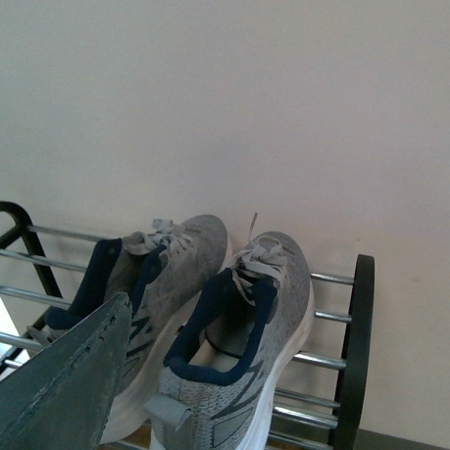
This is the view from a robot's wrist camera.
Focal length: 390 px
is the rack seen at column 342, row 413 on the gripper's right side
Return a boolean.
True
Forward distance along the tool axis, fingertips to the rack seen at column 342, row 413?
0.114 metres
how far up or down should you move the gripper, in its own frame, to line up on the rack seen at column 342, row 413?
Down by 0.217 metres
